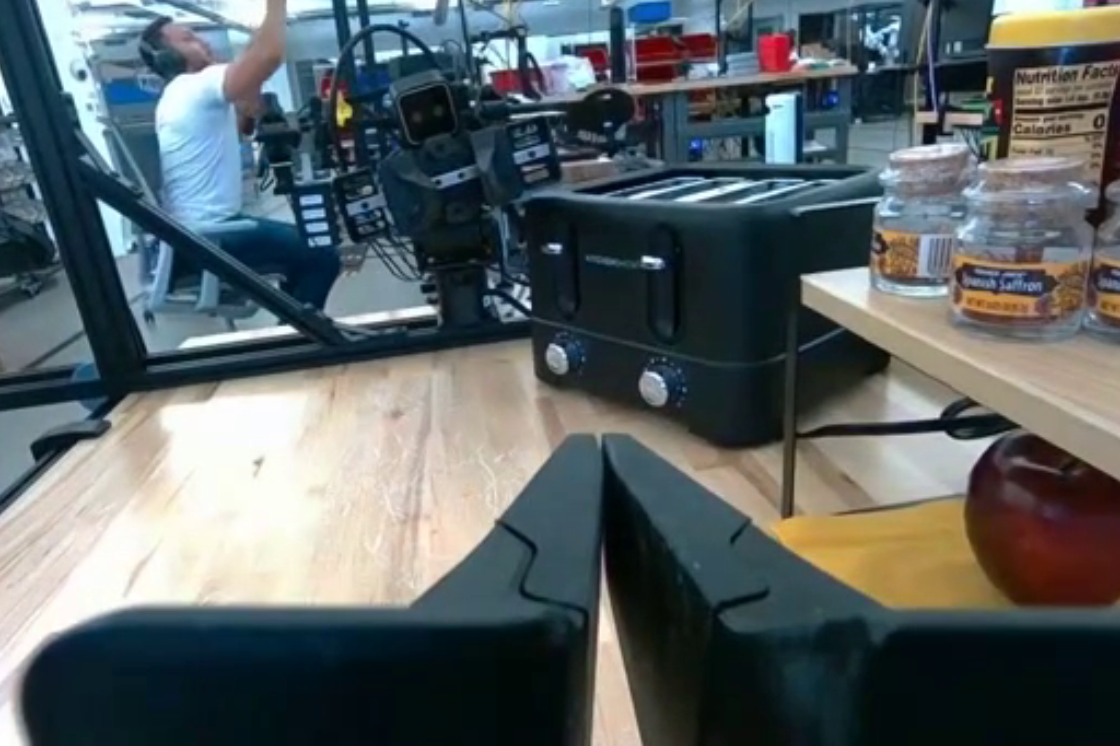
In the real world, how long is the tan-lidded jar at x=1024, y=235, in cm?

6.1 cm

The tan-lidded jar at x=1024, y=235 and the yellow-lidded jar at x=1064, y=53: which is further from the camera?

the yellow-lidded jar

